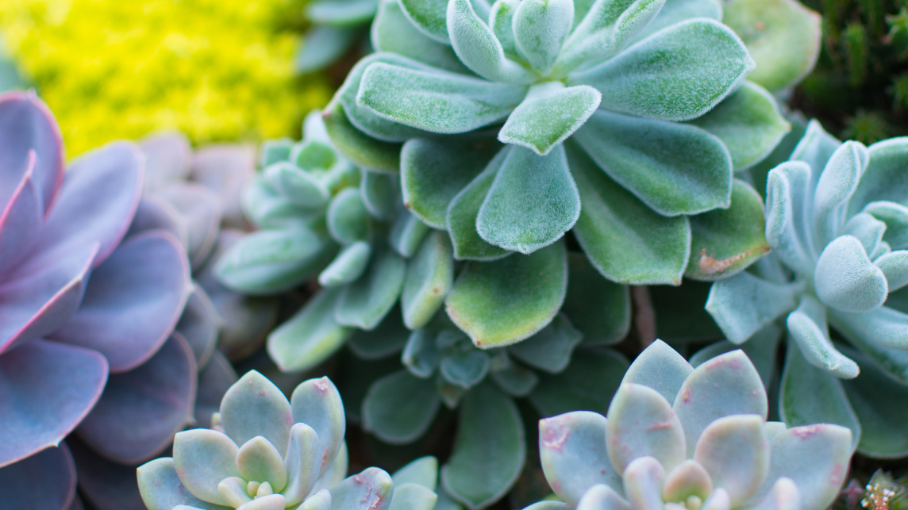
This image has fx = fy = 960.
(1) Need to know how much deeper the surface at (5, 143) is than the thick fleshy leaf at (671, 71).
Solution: 0.059 m behind.
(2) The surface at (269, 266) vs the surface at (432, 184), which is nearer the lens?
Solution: The surface at (432, 184) is closer.
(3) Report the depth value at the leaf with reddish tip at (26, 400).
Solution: 0.232 m or so.
